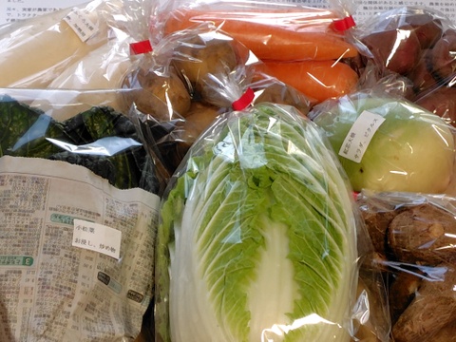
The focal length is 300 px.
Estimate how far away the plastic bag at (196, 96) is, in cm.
27.0
